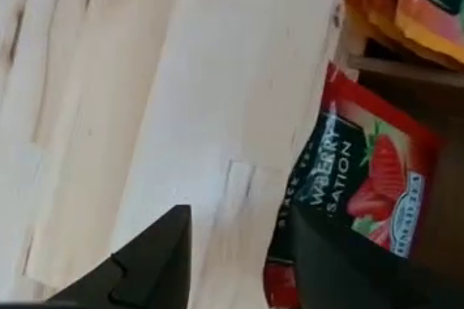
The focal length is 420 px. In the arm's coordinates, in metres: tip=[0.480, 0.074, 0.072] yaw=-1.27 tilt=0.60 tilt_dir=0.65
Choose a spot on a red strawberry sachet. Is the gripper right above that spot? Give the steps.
Red strawberry sachet: at (362, 172)
Going straight down, the gripper lands at: (267, 231)
Gap right in the image ~ 0.033 m
Gap up in the image ~ 0.016 m
Image right, in the arm's axes = (cos(yaw), sin(yaw)) = (cos(-1.27), sin(-1.27)) = (0.296, -0.955)
Image up, in the arm's axes = (-sin(yaw), cos(yaw)) = (0.955, 0.296)
Move = gap right * image right + gap up * image up = 0.033 * (0.296, -0.955) + 0.016 * (0.955, 0.296) = (0.025, -0.027) m
Target = tip + move = (0.480, 0.074) + (0.025, -0.027) = (0.505, 0.047) m
Length of the move = sqrt(0.025**2 + (-0.027)**2) = 0.037 m
Lined up (within 0.02 m)? 0.037 >= 0.02, so no
